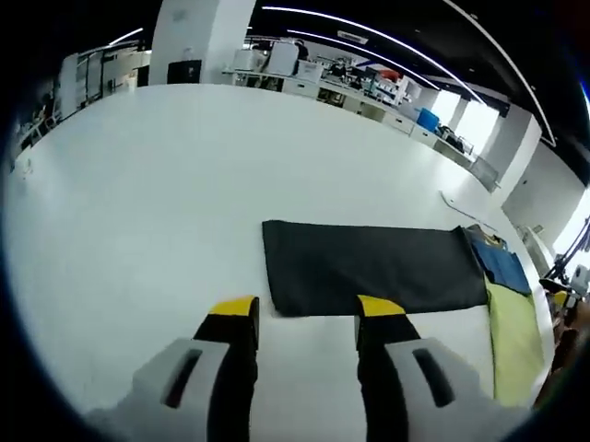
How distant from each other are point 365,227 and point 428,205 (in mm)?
190

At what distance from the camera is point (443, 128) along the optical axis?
1.919 meters

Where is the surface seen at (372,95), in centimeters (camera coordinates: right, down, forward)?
(187.3, -331.2, 431.7)

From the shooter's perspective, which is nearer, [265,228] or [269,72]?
[265,228]

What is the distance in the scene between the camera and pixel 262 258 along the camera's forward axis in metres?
0.156

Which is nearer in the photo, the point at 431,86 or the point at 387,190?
the point at 387,190

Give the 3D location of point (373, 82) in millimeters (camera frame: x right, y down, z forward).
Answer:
(1912, -3690, 4158)

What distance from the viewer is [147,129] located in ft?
0.931

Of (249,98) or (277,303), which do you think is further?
(249,98)

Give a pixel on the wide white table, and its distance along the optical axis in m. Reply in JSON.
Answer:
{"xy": [138, 184], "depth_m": 0.173}

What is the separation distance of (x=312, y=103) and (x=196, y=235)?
77.1 centimetres

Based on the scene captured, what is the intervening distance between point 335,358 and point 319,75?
7.352 feet

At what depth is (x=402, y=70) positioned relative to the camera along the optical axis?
4198 mm

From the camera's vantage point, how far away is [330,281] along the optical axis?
0.506 feet

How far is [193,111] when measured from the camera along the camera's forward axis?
388 millimetres

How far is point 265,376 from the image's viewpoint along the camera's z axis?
0.295ft

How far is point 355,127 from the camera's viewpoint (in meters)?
0.569

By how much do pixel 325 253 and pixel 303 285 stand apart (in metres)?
0.041
